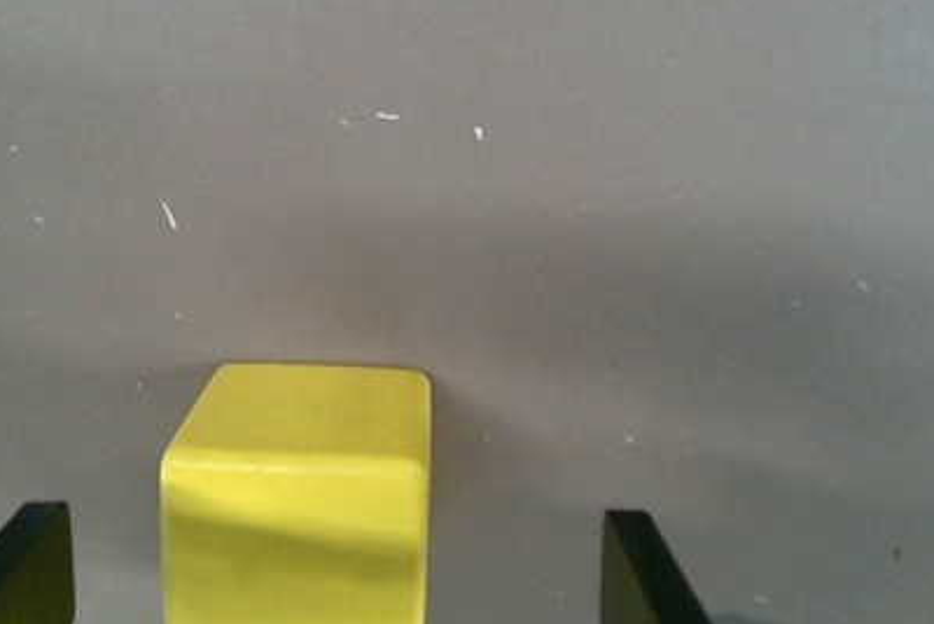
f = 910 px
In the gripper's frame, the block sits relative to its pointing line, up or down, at 1.0 cm up.
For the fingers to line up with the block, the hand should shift 0.9 cm left.
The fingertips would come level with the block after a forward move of 0.5 cm.
